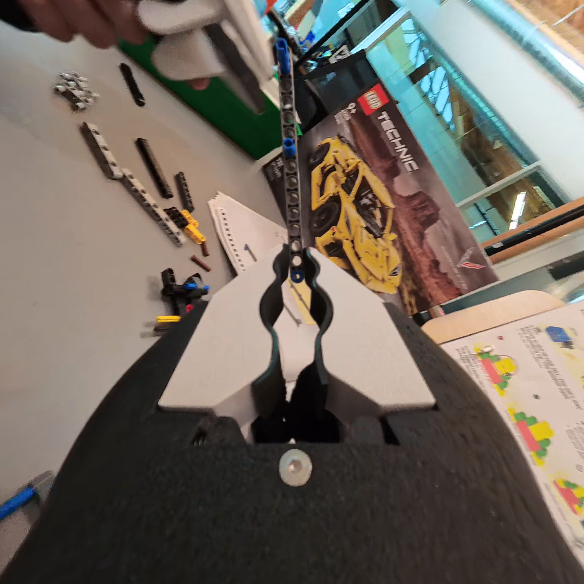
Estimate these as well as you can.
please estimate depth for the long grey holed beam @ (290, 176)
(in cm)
~14 centimetres.
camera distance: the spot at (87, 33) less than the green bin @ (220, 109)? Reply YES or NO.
YES.
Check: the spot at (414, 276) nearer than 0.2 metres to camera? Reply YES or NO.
NO.
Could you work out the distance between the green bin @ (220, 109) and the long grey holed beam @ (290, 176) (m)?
~0.39 metres.
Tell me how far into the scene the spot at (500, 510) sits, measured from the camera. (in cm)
~5 centimetres.
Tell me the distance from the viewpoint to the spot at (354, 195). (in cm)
~46 centimetres.
